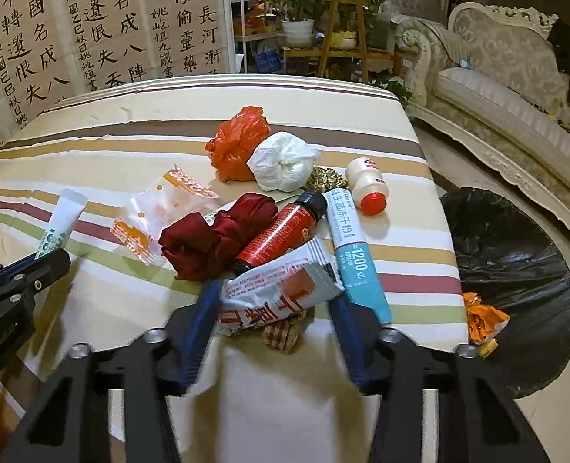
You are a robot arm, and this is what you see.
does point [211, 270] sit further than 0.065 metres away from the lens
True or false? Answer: true
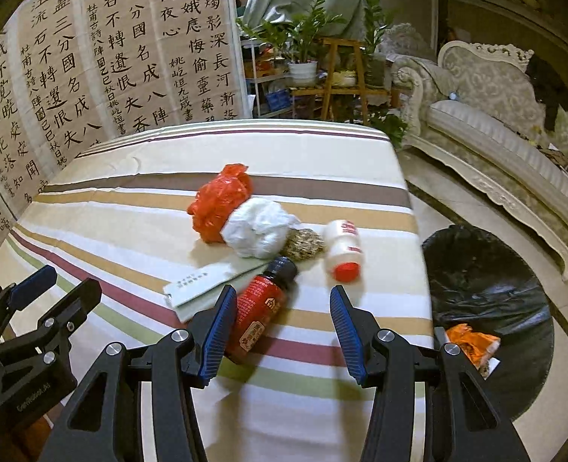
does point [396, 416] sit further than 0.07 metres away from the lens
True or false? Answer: false
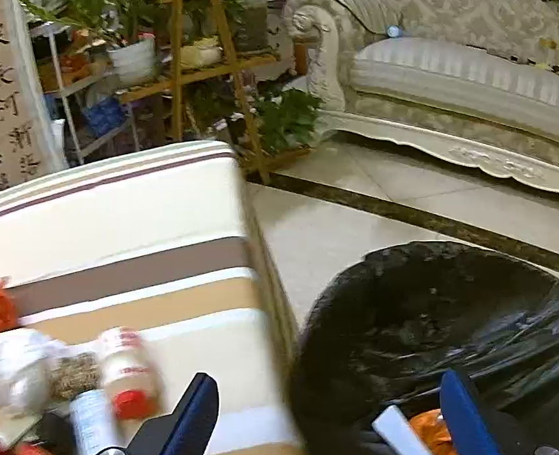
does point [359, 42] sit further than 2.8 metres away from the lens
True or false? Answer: false
